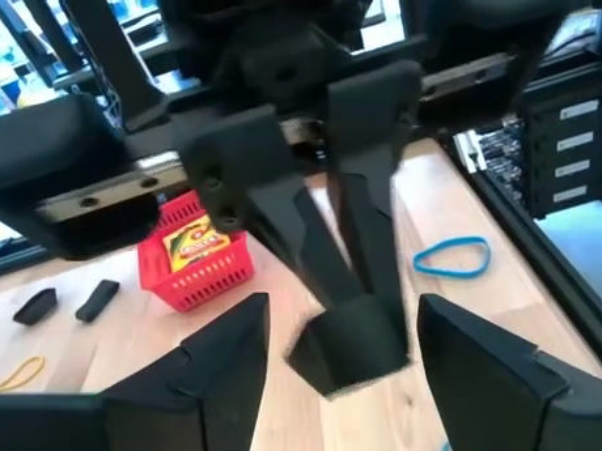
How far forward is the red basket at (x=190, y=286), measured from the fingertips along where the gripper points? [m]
approx. 0.288 m
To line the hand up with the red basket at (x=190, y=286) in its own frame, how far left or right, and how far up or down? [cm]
left 12.5 cm, then down 13.5 cm
